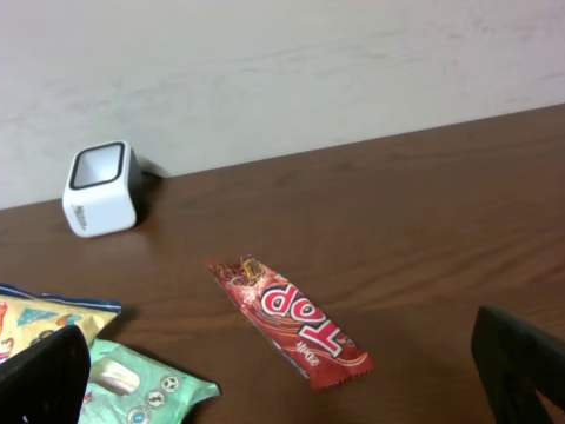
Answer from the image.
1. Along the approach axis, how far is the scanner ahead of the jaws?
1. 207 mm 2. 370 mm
2.
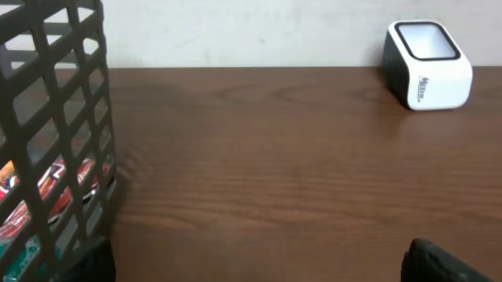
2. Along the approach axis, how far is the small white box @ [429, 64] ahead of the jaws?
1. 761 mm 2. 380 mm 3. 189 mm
2.
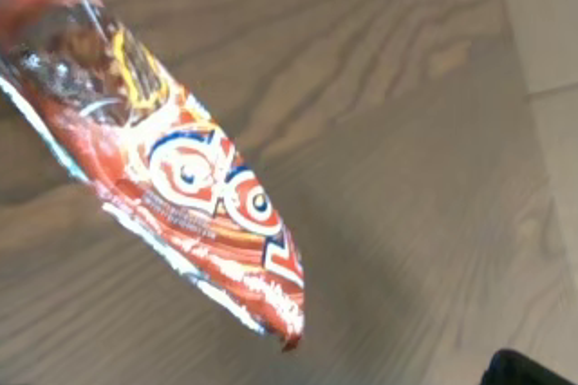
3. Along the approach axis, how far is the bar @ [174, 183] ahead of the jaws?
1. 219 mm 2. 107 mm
2.
